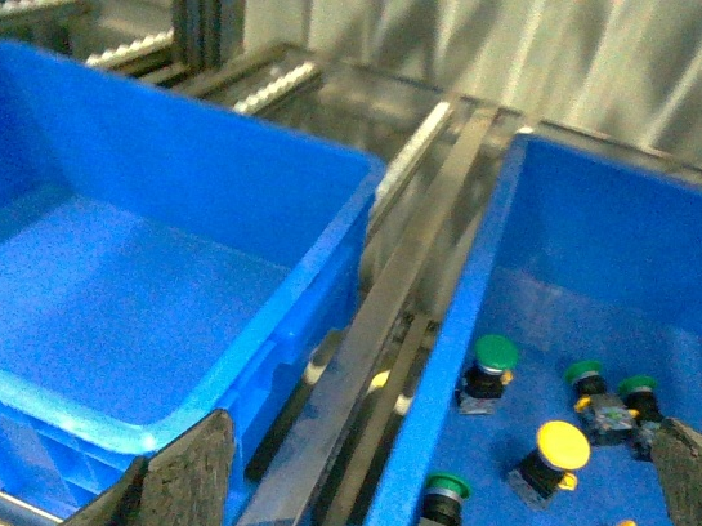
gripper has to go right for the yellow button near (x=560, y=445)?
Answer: yes
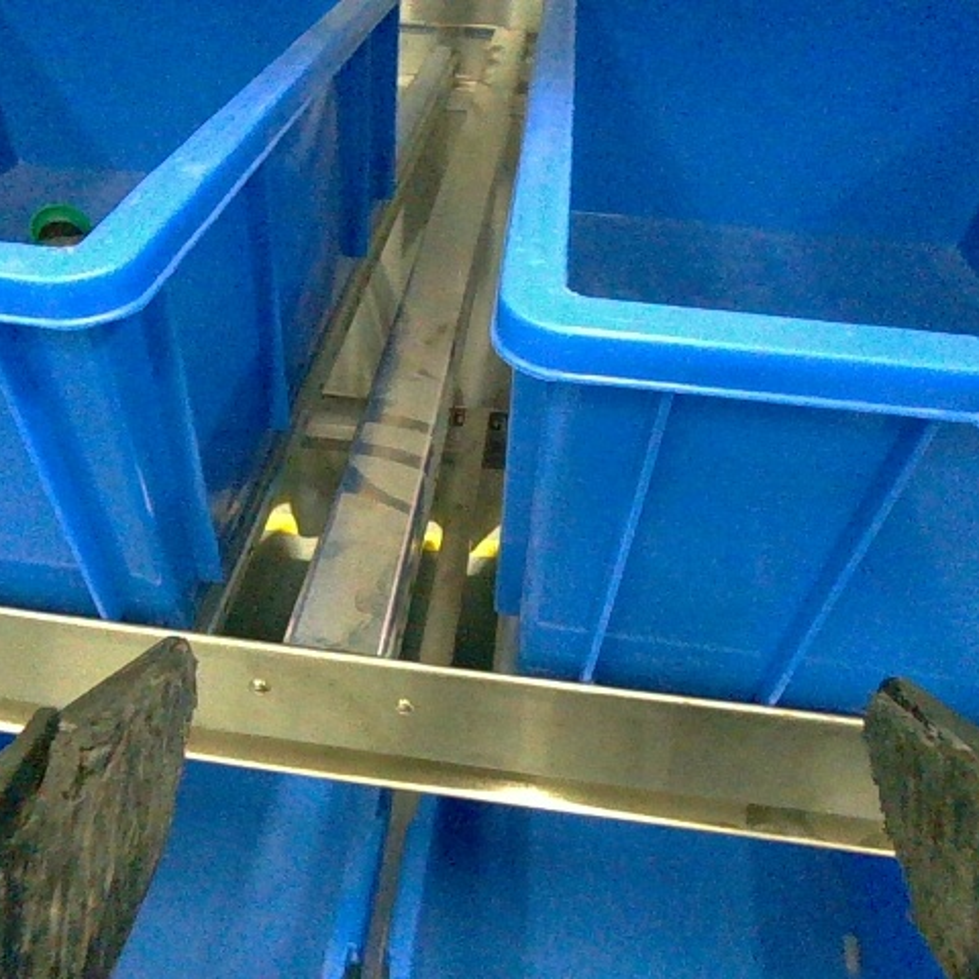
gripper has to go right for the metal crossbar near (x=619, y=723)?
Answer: yes
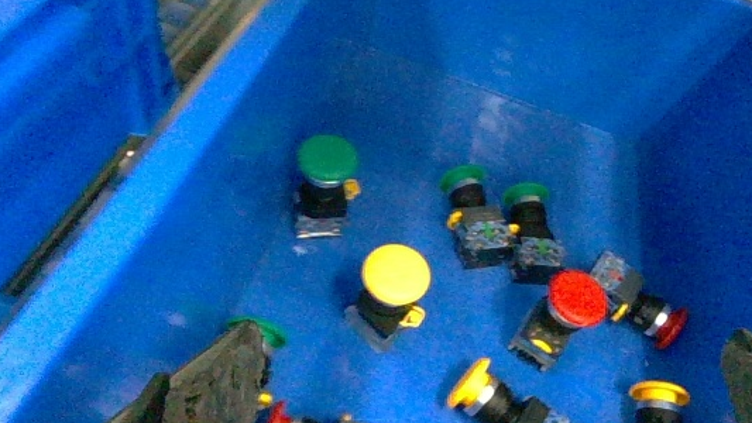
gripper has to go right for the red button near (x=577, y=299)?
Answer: yes
